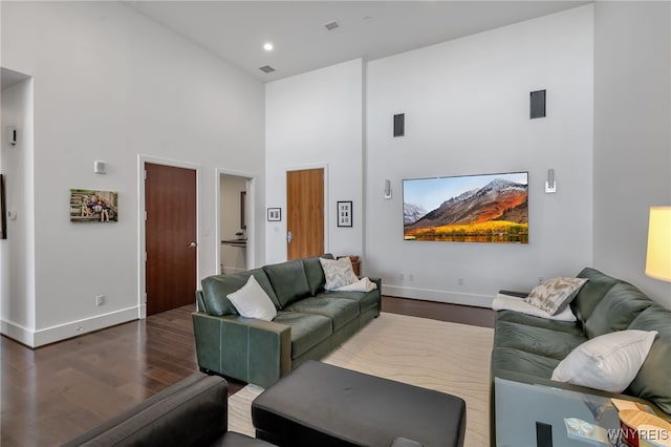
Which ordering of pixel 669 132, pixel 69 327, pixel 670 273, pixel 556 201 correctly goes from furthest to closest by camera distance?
pixel 556 201
pixel 69 327
pixel 669 132
pixel 670 273

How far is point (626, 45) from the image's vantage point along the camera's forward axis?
10.1 feet

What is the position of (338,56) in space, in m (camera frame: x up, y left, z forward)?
(2.96, -0.05, 5.44)

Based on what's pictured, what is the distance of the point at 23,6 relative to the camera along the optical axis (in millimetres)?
3178

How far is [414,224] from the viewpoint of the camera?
17.0ft

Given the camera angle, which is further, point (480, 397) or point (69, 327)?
point (69, 327)

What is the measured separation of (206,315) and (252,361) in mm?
606

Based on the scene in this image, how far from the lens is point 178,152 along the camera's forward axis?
4828 millimetres

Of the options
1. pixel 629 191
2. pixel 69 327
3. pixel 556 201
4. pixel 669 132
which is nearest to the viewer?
pixel 669 132

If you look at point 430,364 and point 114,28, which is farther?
point 114,28

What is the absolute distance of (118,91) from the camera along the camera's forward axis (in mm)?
4039

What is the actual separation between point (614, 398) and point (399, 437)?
103 cm

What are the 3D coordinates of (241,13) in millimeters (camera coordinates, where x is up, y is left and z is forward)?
(2928, 1307, 4277)

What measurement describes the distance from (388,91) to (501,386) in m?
4.99

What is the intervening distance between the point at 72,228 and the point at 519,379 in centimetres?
459

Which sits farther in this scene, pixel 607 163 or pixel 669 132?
pixel 607 163

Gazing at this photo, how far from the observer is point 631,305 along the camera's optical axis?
2.02 meters

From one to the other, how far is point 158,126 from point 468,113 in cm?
471

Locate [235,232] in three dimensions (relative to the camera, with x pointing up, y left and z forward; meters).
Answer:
(-0.23, 2.58, 7.91)

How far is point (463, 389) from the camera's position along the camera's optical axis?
96.6 inches

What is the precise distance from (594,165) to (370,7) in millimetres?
3653

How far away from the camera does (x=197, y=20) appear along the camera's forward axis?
175 inches

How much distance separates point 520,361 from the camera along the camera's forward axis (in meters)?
1.96
